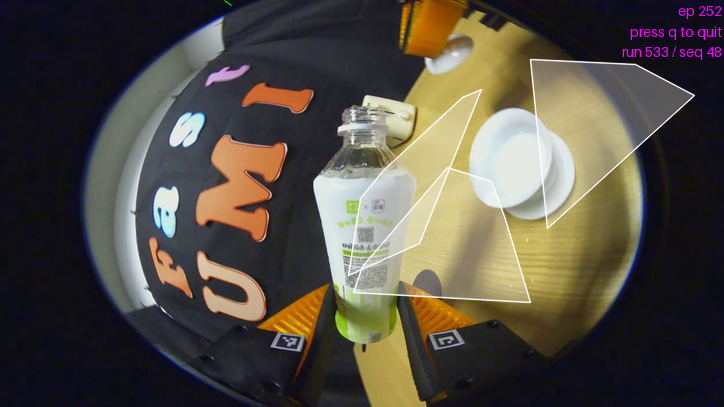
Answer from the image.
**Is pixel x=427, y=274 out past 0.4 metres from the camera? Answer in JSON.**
{"estimate": false}

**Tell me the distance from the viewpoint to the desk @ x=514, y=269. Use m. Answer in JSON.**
{"estimate_m": 0.125}

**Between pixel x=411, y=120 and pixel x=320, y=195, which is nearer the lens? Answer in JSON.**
{"estimate": "pixel x=320, y=195"}

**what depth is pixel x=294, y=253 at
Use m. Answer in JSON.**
{"estimate_m": 0.535}

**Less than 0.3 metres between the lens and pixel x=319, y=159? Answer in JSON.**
{"estimate": false}

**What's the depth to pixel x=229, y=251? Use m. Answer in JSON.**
{"estimate_m": 0.487}

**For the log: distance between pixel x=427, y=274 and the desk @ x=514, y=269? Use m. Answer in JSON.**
{"estimate_m": 0.180}

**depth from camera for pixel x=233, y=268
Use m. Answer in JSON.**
{"estimate_m": 0.479}

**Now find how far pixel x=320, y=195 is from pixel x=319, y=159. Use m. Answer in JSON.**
{"estimate_m": 0.533}

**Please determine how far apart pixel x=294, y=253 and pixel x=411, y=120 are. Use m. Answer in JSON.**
{"estimate_m": 0.559}

